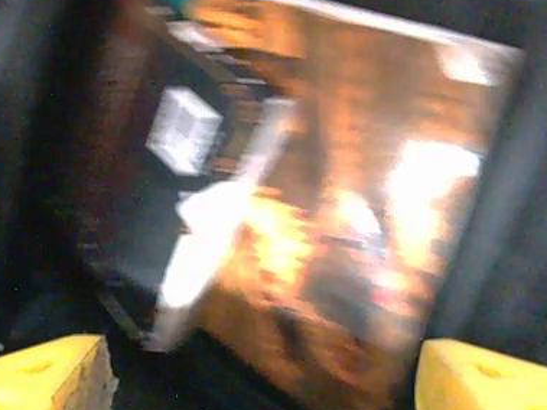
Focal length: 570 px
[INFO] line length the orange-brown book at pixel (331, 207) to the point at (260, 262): 1.7in
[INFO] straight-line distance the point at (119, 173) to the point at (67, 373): 7.7in
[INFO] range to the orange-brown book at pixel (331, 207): 8.3in
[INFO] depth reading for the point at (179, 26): 9.0in
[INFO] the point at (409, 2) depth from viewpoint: 8.1in
